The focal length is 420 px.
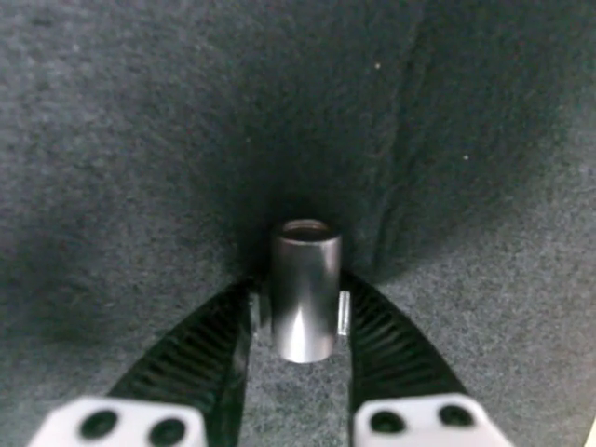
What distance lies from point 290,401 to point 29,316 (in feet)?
0.307

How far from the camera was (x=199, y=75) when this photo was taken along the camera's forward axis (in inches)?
4.49

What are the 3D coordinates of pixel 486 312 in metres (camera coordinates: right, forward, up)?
(0.073, 0.161, -0.036)

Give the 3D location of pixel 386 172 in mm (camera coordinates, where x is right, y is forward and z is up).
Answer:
(30, 133, 14)

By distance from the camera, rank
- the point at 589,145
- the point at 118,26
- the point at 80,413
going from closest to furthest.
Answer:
the point at 80,413 < the point at 118,26 < the point at 589,145

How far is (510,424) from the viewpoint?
186mm

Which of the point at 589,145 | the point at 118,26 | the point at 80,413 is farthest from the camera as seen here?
the point at 589,145

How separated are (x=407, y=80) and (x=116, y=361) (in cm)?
12.7

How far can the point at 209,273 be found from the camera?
134mm

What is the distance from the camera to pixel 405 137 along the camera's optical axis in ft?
0.428

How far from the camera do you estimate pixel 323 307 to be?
11.6cm

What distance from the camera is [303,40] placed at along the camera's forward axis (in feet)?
0.379

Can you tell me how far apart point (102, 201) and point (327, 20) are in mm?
80

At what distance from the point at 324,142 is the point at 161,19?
54mm

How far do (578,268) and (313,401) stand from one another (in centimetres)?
11.3

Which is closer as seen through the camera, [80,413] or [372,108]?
[80,413]

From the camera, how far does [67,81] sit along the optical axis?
10.9cm

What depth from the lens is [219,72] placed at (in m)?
0.115

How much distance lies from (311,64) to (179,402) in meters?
0.090

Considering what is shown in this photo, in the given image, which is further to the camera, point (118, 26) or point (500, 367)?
point (500, 367)

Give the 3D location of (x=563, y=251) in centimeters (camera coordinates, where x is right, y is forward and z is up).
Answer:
(10.1, 15.8, -1.3)

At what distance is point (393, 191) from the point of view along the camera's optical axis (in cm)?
13.6

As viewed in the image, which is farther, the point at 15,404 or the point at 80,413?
the point at 15,404
